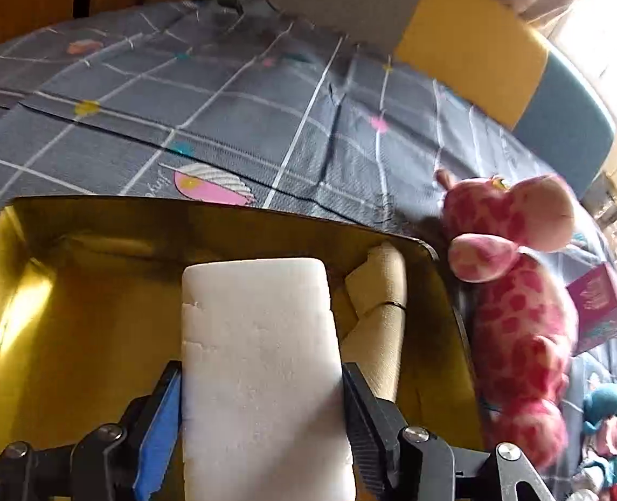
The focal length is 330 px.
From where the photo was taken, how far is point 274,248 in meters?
0.204

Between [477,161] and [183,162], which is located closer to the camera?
[183,162]

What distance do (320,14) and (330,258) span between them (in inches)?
29.45

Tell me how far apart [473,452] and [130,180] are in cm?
26.8

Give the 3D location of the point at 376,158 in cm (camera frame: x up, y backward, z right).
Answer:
(10.9, -37.5, 8.2)

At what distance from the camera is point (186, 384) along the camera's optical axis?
99mm

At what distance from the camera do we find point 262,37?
50.7 centimetres

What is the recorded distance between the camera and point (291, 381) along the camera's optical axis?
10.4cm

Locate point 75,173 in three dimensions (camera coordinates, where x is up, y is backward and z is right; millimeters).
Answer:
(67, -214, -184)

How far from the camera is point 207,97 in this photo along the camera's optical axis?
1.081 ft

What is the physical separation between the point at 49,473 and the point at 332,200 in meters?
0.272

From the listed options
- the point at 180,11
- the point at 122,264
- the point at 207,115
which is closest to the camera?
the point at 122,264

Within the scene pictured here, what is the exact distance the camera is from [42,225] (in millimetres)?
153

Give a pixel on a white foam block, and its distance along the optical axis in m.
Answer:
(264,384), 0.103 m

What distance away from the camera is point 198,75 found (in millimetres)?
362

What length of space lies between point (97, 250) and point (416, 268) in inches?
8.34

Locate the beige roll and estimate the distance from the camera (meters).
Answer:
[378, 314], 0.182 meters

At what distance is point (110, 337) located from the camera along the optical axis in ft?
0.512

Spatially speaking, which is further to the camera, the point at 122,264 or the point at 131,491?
the point at 122,264
